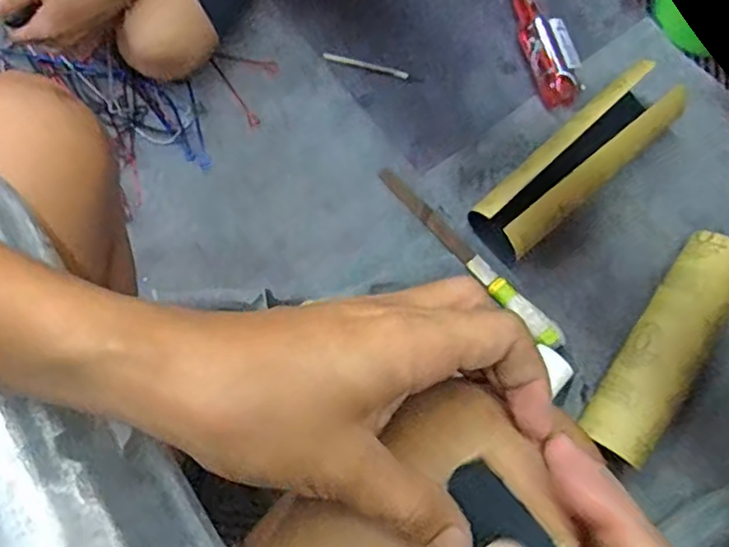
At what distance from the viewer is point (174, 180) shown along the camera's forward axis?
80.7 cm

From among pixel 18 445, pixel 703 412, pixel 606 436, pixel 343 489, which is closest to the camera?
pixel 343 489

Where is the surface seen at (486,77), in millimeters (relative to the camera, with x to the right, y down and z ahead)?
(160, -257, 826)

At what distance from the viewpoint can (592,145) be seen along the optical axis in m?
0.718

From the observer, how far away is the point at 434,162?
805 millimetres

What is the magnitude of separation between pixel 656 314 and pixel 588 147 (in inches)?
8.02

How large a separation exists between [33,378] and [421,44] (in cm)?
75.2

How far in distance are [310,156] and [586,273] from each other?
379 millimetres

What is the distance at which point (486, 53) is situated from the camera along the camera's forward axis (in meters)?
0.831

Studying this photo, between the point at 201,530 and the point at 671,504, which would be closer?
the point at 201,530

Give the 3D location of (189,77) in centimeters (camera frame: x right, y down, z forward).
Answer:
(-23.0, -25.9, 82.9)

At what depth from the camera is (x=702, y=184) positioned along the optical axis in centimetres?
79.6

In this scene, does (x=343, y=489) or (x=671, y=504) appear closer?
(x=343, y=489)

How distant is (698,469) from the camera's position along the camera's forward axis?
27.92 inches

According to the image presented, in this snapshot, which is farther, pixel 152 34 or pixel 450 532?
pixel 152 34

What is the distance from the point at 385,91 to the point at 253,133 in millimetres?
182

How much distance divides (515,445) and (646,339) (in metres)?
0.529

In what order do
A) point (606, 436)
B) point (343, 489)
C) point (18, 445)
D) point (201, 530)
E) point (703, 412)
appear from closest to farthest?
point (343, 489)
point (18, 445)
point (201, 530)
point (606, 436)
point (703, 412)

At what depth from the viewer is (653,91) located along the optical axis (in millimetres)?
808

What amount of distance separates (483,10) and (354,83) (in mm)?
201

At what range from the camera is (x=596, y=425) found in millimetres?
684

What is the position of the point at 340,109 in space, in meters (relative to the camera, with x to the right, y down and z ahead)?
(-0.032, -0.214, 0.822)

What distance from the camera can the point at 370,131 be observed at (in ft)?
2.679
